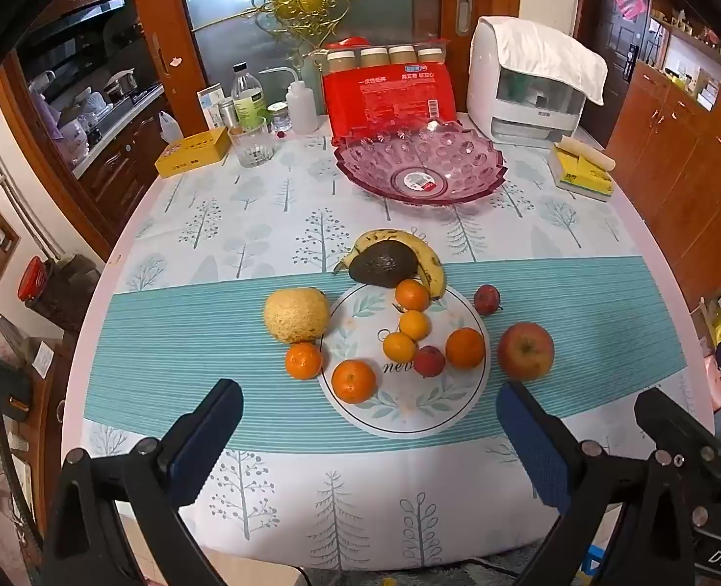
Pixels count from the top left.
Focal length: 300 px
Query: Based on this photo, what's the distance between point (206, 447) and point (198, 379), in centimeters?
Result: 30.3
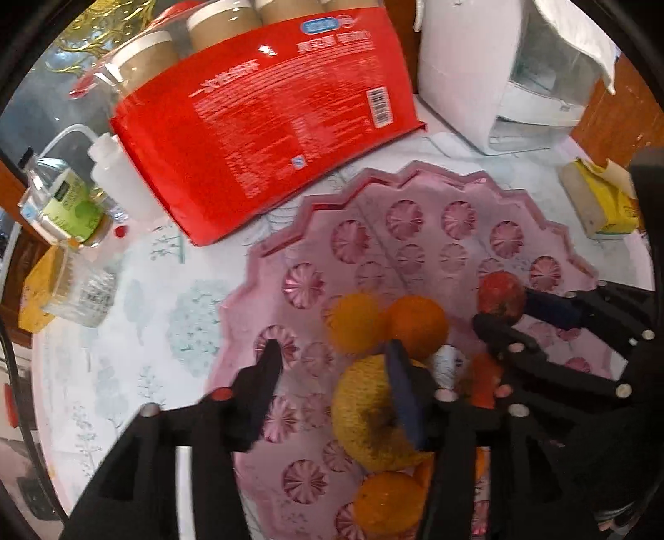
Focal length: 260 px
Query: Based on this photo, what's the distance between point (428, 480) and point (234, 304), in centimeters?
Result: 14.8
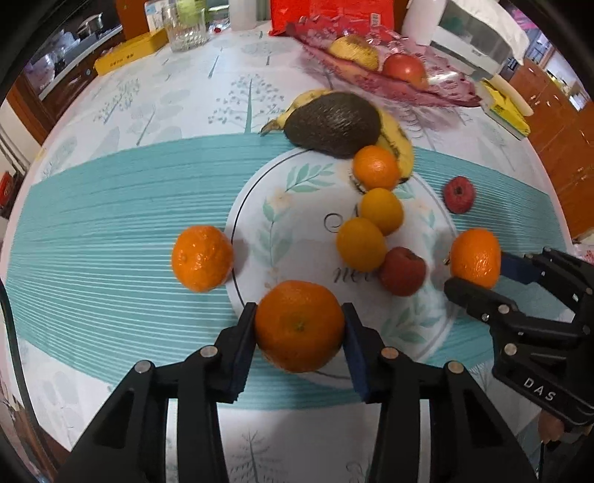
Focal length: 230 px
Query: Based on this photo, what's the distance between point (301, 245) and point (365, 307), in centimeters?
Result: 6.4
